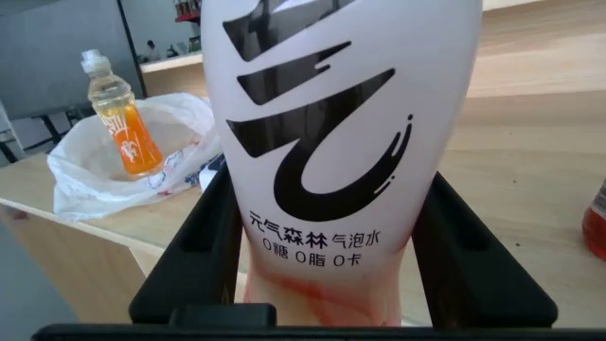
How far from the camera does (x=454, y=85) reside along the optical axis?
6.9cm

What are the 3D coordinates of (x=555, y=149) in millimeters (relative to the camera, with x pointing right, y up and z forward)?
(309, 28, 370)

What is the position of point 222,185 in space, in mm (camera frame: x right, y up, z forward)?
(-26, -5, 103)

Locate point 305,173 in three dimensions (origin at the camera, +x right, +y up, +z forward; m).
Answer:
(0.001, -0.001, 0.074)

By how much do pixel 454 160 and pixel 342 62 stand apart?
1.294 ft

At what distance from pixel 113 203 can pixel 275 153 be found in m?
0.486

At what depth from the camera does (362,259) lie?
0.088 meters

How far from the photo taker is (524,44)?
49.4 centimetres

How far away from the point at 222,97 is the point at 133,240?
1.369ft

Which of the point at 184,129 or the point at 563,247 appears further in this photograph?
the point at 184,129

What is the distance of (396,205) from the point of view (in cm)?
8.2

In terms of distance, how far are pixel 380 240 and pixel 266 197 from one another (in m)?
0.034

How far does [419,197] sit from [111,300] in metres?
1.414

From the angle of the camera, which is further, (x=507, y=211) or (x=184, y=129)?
(x=184, y=129)

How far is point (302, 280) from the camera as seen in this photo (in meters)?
0.095

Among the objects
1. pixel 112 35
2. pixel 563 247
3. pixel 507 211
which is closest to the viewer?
pixel 563 247

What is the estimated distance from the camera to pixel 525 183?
0.330m

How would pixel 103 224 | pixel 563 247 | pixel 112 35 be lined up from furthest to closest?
pixel 112 35 → pixel 103 224 → pixel 563 247

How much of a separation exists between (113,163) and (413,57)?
687 millimetres

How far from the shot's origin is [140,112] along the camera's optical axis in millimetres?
619

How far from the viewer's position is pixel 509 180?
13.38 inches

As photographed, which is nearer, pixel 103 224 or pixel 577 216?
pixel 577 216

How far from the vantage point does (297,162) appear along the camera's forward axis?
0.073 metres
